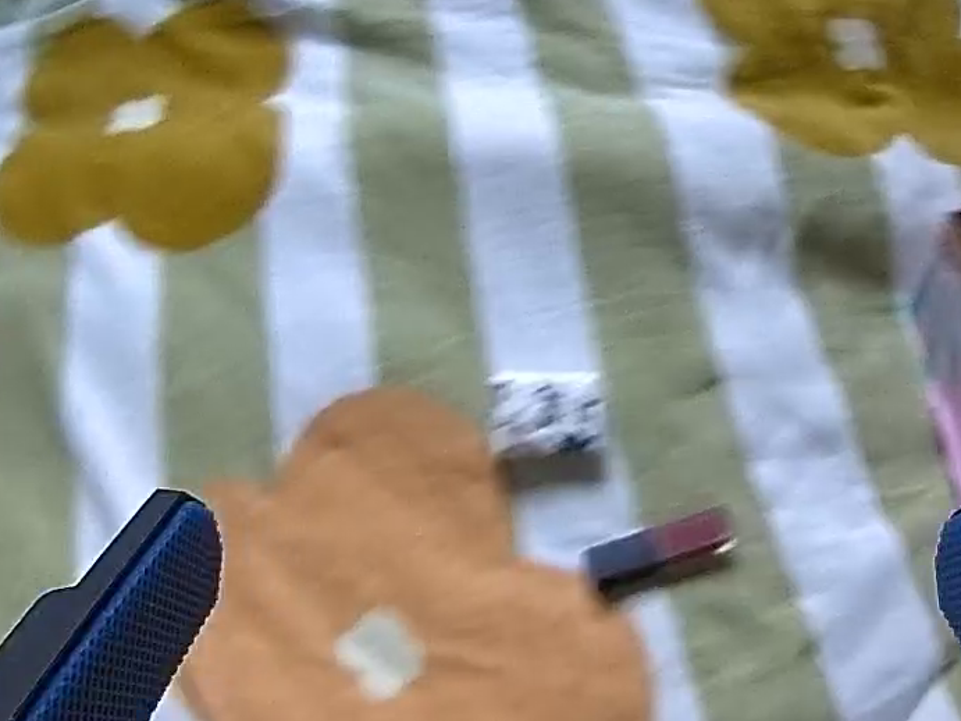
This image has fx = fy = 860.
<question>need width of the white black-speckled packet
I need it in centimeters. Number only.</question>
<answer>6.6</answer>
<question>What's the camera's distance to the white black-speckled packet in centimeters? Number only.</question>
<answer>47.8</answer>
